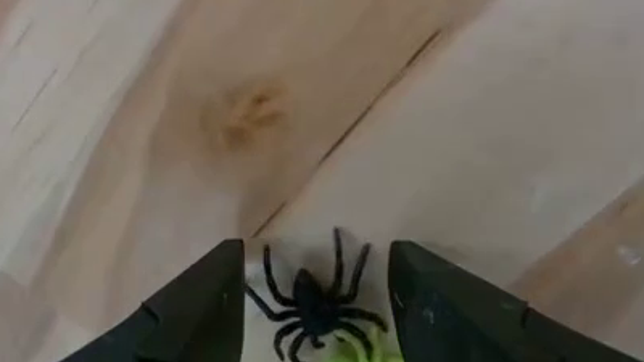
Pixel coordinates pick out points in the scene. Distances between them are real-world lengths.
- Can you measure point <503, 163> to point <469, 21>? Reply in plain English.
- Approximately 2.7 centimetres.
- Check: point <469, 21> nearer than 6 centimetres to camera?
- No.
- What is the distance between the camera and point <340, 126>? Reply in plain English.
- Roughly 10.0 centimetres from the viewpoint.
